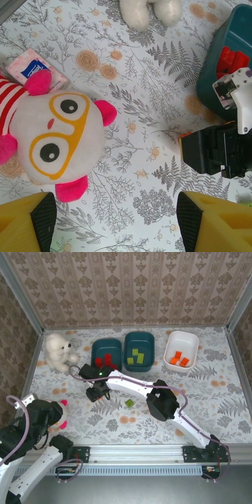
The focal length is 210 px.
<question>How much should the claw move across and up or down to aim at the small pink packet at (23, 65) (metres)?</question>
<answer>You'd go 0.129 m to the left and 0.024 m up.</answer>
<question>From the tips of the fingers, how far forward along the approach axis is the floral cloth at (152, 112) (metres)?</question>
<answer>Close to 0.270 m.</answer>
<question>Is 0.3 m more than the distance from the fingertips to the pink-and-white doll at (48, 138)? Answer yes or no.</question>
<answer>yes</answer>
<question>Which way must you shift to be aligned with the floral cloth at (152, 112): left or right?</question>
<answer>Hmm, right.</answer>
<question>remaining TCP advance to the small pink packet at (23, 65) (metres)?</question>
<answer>About 0.229 m along the axis.</answer>
